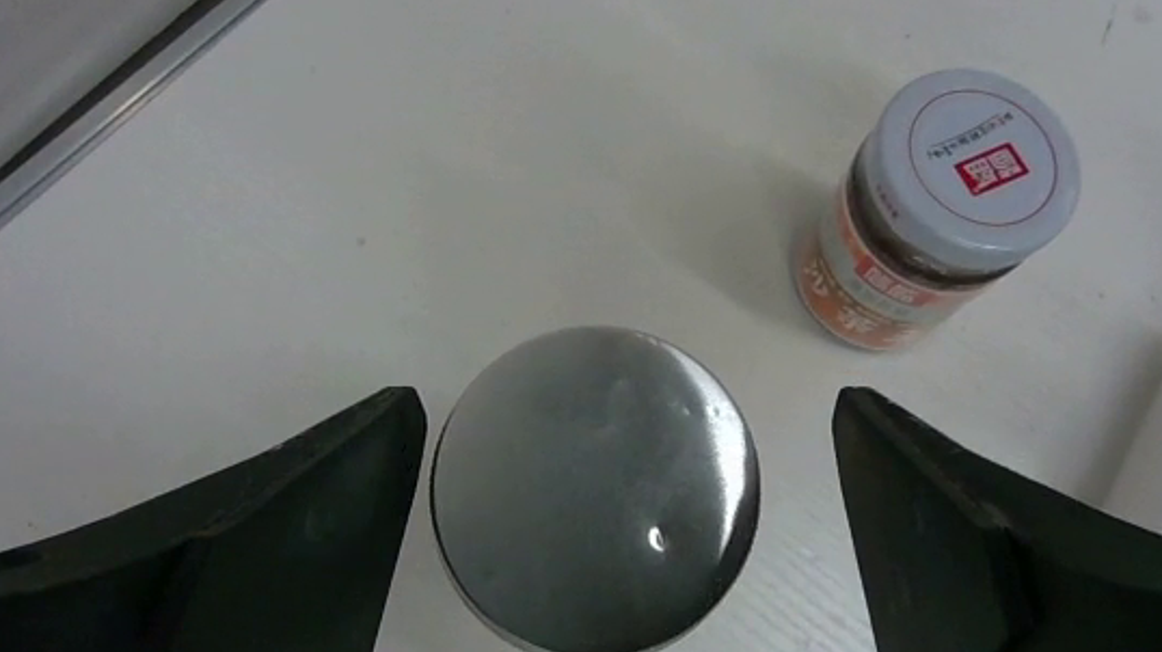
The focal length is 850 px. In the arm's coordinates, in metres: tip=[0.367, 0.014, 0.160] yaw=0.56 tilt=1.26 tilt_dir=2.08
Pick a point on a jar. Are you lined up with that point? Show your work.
Jar: at (962, 182)
Spot straight below the gripper: (624, 408)
Error right in the picture: about 0.101 m
Error up in the picture: about 0.083 m
Picture right, in the arm's axes = (cos(yaw), sin(yaw)) = (cos(0.56), sin(0.56)) = (0.847, 0.531)
Picture up, in the arm's axes = (-sin(yaw), cos(yaw)) = (-0.531, 0.847)
Move = error right * picture right + error up * picture up = 0.101 * (0.847, 0.531) + 0.083 * (-0.531, 0.847) = (0.041, 0.124) m
New position = tip + move = (0.367, 0.014) + (0.041, 0.124) = (0.408, 0.138) m
Distance to move = sqrt(0.041^2 + 0.124^2) = 0.131 m
Lined up (within 0.02 m)? 0.131 >= 0.02, so no
